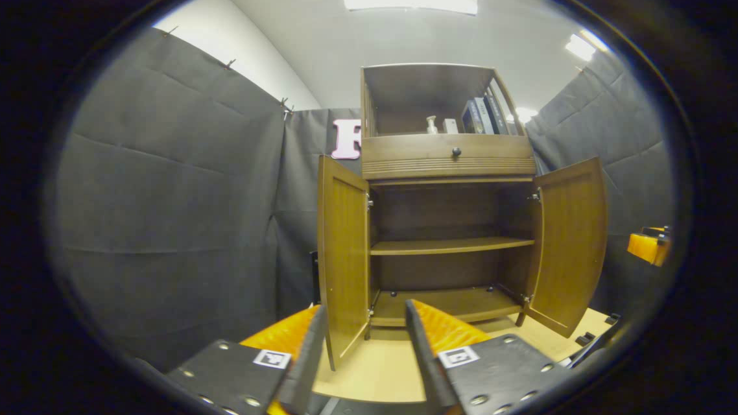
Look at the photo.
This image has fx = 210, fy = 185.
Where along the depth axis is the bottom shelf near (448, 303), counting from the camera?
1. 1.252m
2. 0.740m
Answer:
2. 0.740m
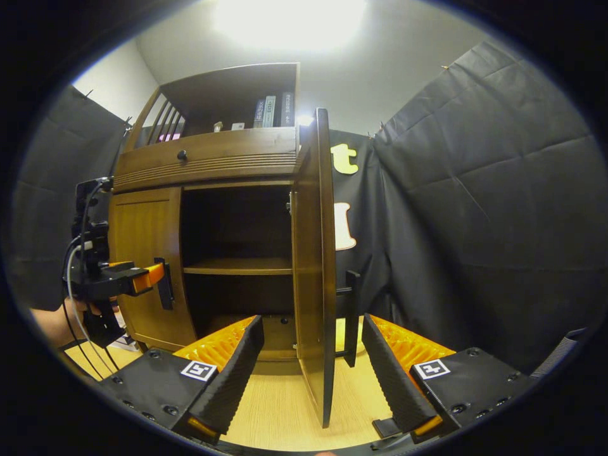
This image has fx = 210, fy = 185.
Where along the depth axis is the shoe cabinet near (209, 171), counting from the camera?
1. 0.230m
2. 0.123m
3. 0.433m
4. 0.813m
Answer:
3. 0.433m
